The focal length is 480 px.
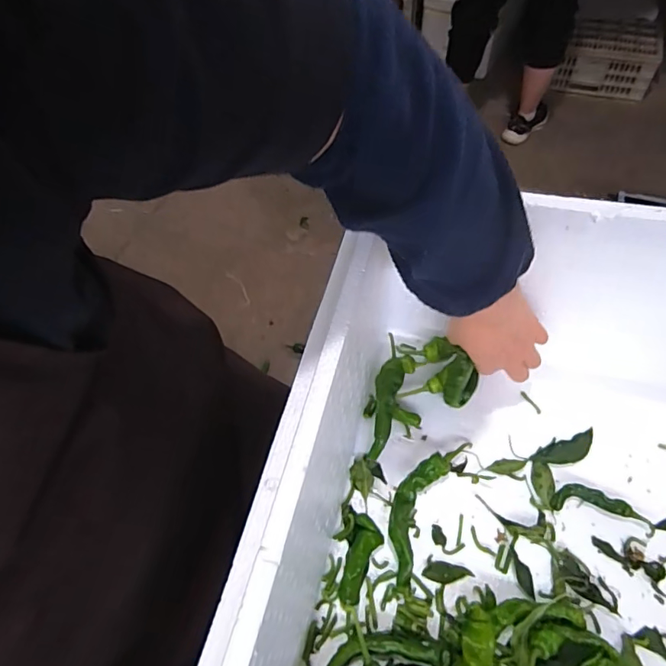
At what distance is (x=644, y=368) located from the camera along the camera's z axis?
547 mm

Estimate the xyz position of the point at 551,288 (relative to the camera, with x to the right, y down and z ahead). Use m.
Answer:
(0.227, -0.047, 0.502)

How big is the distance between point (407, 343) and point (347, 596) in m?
0.30

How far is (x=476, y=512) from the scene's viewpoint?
51.0 cm

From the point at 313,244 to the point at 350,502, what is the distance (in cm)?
114.2

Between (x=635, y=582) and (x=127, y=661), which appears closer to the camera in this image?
(x=127, y=661)

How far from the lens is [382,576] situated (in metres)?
0.49

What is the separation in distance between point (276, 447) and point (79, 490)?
0.386ft

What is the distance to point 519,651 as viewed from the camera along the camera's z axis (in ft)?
1.43

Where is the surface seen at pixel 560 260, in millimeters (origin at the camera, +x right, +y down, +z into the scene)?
(220, -70, 464)

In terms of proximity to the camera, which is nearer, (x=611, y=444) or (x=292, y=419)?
(x=292, y=419)

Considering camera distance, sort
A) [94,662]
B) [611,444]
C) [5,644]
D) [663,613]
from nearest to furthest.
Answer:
[5,644] < [94,662] < [663,613] < [611,444]

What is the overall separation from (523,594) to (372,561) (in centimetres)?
14.5

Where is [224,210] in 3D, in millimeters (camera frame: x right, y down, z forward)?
(-335, -379, 1466)

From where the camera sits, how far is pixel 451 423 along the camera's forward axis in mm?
564

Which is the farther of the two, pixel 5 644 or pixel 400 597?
pixel 400 597

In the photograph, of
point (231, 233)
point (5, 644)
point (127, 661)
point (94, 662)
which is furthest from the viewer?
point (231, 233)

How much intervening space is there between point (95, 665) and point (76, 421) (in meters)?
0.20

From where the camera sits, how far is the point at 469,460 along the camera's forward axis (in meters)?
0.54

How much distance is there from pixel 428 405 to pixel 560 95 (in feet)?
5.76

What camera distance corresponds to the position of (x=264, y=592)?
27.1 cm

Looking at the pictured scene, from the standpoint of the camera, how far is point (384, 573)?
48.6cm

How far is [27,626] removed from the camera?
25.3 cm
